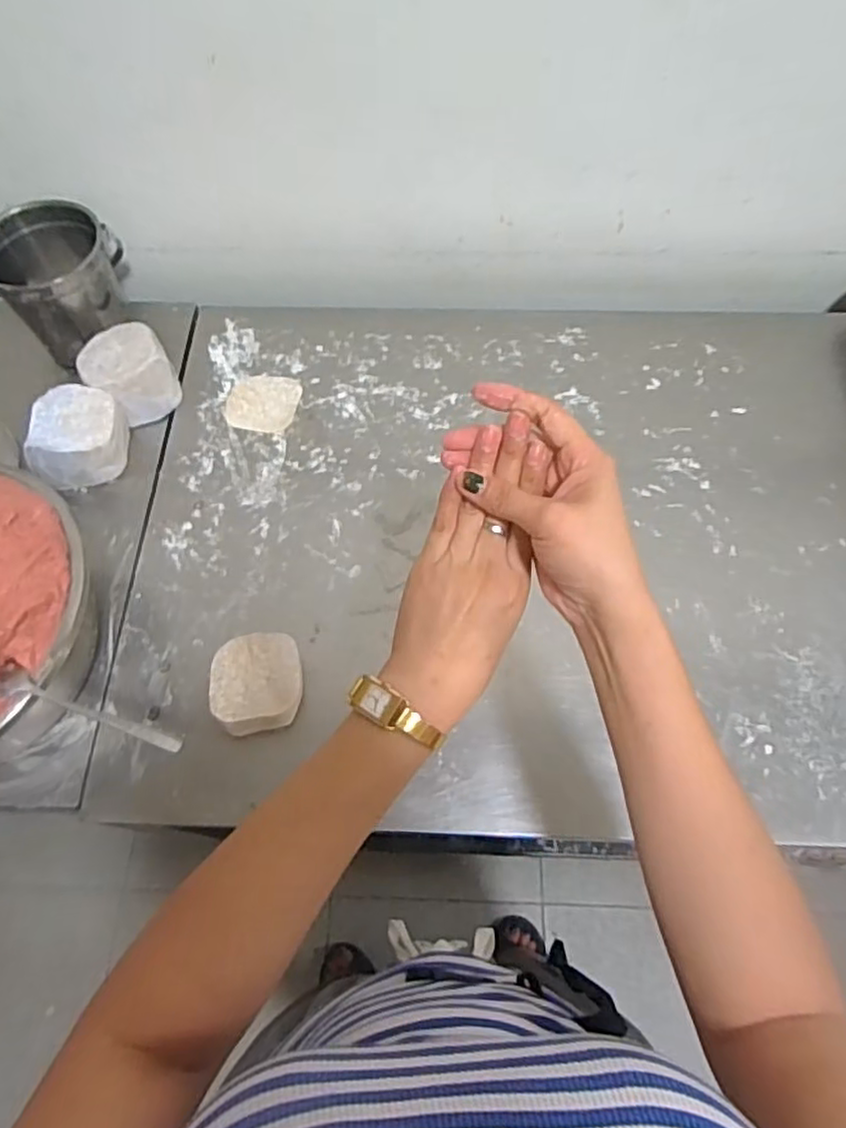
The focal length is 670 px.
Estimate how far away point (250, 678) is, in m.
0.592
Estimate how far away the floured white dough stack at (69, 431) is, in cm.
70.8
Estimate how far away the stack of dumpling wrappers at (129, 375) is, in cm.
74.9
